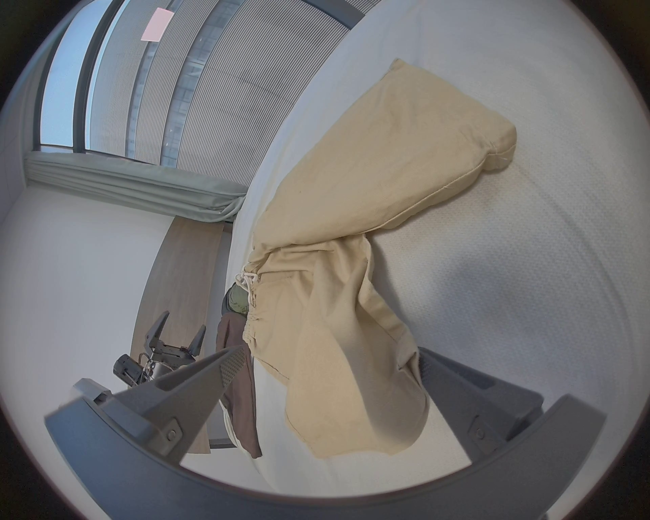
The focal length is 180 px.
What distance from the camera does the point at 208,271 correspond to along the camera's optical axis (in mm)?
974

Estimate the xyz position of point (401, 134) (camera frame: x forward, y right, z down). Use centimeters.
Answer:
(13.5, 7.3, -11.9)

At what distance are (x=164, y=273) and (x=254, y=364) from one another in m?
0.909

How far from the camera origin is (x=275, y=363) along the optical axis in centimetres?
25.6

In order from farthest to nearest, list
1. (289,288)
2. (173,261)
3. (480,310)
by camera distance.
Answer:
(173,261) > (289,288) > (480,310)

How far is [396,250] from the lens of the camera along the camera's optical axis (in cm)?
12.8

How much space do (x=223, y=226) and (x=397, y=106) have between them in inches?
53.64

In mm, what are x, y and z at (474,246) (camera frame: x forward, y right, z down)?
(82, 88, -8)

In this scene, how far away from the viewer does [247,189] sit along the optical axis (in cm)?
116.9

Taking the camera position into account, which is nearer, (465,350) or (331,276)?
(465,350)

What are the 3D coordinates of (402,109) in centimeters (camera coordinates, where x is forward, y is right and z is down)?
(14.0, 8.3, -16.0)

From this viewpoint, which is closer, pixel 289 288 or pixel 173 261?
pixel 289 288

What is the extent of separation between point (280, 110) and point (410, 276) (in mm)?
1269

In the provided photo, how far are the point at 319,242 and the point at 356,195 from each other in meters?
0.061

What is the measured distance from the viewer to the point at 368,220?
0.127 meters

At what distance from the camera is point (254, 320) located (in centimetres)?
36.0

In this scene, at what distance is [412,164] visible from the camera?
101mm

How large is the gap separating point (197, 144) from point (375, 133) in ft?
4.321

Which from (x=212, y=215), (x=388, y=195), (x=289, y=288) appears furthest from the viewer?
(x=212, y=215)

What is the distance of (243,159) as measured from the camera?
106.2cm

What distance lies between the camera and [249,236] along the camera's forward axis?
599mm

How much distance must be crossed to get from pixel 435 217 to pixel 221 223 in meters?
1.426

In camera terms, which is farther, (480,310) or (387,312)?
(387,312)
